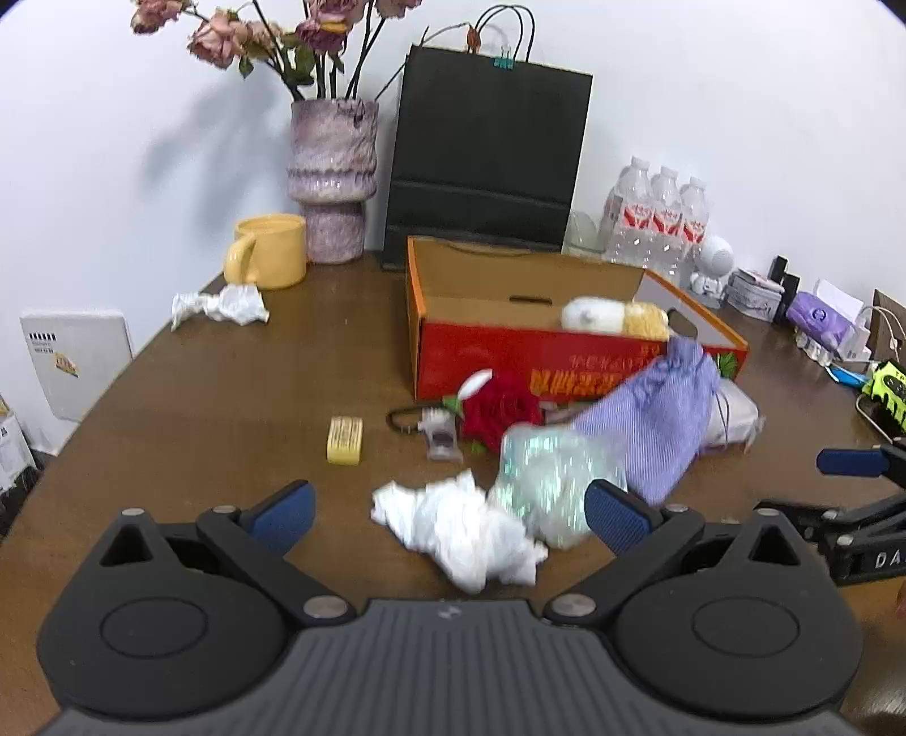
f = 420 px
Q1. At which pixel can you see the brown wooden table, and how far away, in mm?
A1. (x=227, y=397), 308 mm

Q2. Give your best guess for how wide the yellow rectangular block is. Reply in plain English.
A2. The width of the yellow rectangular block is 23 mm.

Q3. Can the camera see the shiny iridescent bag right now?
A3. Yes.

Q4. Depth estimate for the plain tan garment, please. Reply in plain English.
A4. I don't see any plain tan garment in this image.

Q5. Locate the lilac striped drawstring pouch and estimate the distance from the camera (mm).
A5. (x=657, y=419), 298 mm

